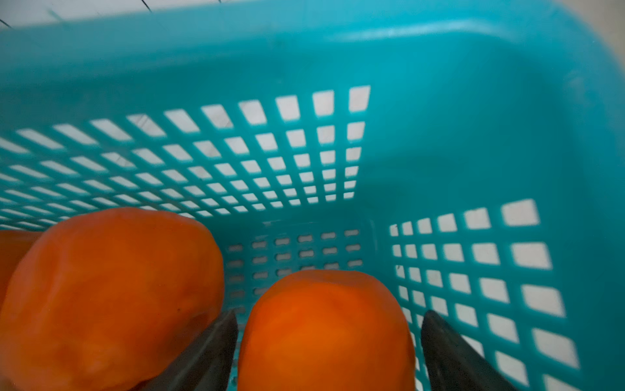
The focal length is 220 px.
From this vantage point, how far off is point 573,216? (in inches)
about 1.9 inches
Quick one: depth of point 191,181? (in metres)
about 0.099 metres
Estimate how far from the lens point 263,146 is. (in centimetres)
about 8.2 centimetres
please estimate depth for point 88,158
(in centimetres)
about 7.8 centimetres
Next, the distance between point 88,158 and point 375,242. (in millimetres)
about 138 millimetres
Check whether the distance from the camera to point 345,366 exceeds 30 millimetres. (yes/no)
yes
